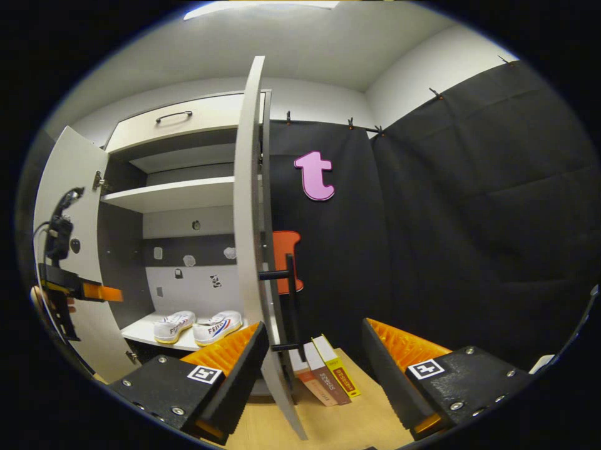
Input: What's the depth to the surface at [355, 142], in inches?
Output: 40.3 inches
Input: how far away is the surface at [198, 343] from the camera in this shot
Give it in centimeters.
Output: 34.8 centimeters
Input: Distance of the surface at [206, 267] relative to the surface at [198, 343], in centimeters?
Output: 33.0 centimeters
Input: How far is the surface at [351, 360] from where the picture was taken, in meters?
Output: 0.715 meters
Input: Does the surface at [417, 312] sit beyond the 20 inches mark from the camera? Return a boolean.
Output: True
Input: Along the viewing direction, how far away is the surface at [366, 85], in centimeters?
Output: 173.2 centimeters
